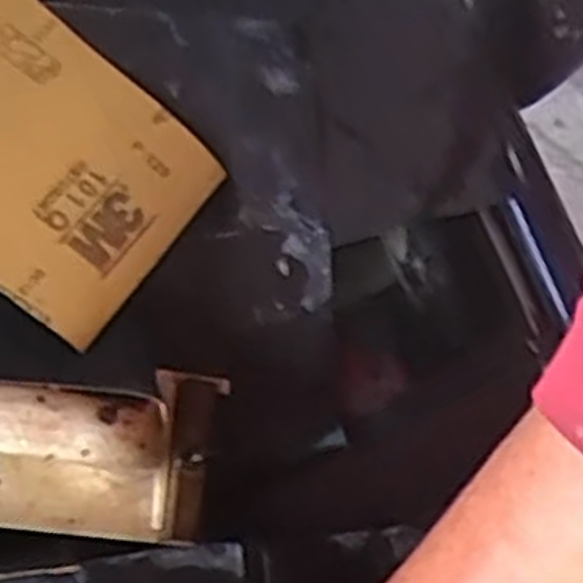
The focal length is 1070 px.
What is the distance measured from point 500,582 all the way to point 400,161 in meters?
0.310

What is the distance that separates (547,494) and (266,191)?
0.273 m

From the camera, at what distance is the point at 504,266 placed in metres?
0.611

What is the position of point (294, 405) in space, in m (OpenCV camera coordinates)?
(0.002, 0.058, 0.541)

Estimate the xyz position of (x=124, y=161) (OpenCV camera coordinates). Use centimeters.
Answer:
(-8.1, -6.3, 51.9)

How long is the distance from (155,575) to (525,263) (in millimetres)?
282

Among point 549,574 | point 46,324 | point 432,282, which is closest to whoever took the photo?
point 549,574

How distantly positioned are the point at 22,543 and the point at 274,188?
22.1 centimetres

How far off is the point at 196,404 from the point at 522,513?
0.207m

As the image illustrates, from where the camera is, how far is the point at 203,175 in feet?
1.774

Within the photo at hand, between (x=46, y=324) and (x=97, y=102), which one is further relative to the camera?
(x=97, y=102)

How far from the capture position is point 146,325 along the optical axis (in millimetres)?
493

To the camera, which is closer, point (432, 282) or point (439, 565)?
point (439, 565)

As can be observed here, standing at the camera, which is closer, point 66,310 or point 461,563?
point 461,563

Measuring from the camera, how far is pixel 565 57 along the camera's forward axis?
74.8 centimetres

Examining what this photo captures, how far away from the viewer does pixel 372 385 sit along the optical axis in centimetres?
56.5

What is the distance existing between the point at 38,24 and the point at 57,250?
0.434 ft

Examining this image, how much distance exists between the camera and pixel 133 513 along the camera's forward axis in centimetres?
48.4

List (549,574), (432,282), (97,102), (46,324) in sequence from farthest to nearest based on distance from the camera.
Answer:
1. (432,282)
2. (97,102)
3. (46,324)
4. (549,574)

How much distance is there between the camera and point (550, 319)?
0.618 m

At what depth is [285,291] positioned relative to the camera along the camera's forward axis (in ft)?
1.809

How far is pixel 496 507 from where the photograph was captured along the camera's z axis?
1.124 feet

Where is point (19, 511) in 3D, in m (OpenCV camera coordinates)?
(-0.122, 0.099, 0.467)
